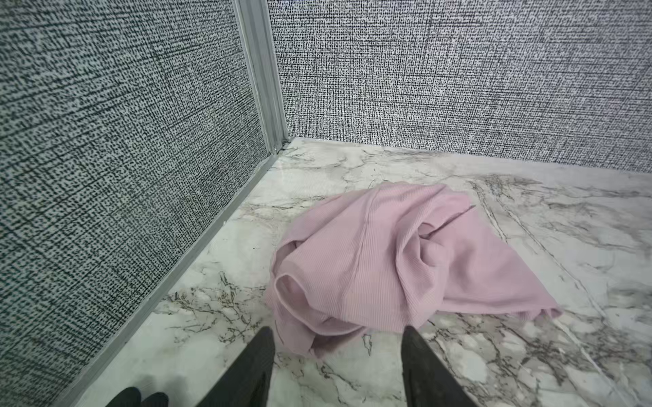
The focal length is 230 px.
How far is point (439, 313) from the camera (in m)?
0.216
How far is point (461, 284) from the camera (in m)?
0.211
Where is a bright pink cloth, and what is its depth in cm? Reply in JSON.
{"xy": [392, 253], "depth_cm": 21.0}
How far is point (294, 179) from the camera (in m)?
0.369
